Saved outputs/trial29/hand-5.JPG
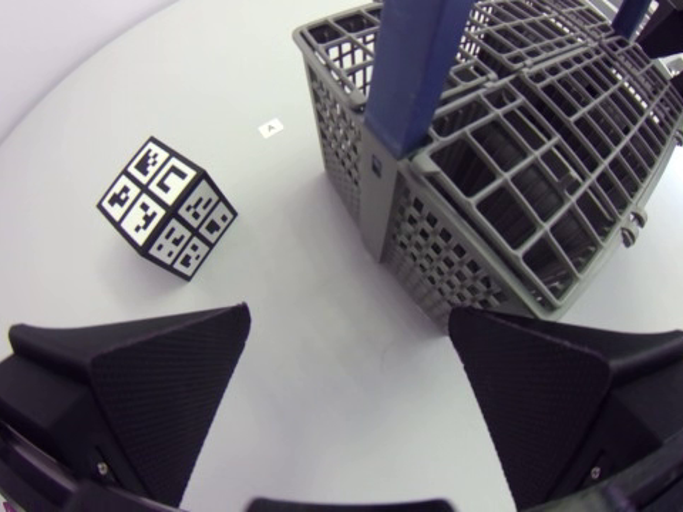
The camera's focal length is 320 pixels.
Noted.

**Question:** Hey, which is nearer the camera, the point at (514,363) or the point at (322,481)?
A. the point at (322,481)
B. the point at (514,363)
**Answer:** B

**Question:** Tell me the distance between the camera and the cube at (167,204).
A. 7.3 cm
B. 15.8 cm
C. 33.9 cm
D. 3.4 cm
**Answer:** B

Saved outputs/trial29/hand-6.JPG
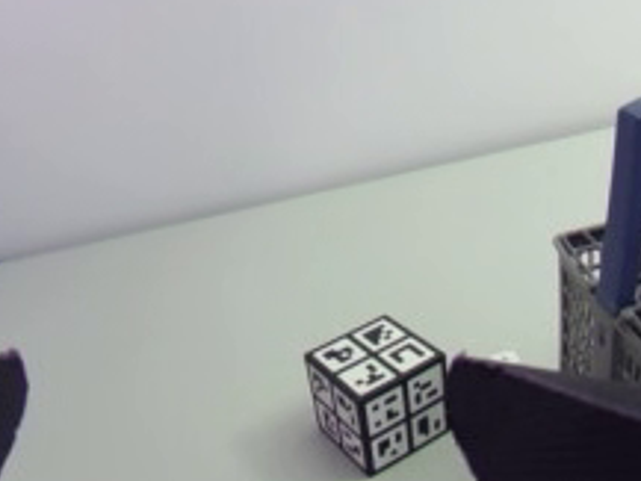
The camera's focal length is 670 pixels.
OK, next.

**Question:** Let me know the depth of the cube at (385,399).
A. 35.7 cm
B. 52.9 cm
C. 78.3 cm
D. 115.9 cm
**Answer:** A

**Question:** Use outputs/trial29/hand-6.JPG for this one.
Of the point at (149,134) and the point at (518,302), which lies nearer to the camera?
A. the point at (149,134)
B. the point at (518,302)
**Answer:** B

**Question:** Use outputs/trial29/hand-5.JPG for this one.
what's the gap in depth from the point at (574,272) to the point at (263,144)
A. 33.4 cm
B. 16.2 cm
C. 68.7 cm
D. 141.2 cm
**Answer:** B

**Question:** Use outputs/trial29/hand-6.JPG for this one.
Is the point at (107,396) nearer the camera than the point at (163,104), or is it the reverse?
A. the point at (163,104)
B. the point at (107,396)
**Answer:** B

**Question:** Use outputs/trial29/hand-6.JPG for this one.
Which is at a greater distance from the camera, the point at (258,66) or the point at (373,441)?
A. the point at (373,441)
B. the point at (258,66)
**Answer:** B

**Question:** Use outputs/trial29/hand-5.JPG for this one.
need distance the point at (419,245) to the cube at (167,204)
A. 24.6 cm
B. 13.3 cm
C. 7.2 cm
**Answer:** B

